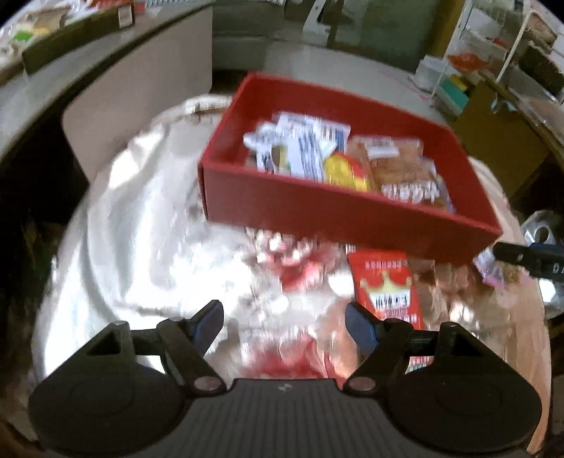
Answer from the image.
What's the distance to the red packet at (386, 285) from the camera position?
21.6 cm, roughly.
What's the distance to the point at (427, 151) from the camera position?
33.2 cm, roughly.
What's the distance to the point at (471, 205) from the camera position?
24.7 cm, roughly.
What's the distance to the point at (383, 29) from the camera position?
126.5 cm, roughly.
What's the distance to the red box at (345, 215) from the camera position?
20.5 cm, roughly.
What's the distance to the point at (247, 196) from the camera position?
19.8 cm, roughly.
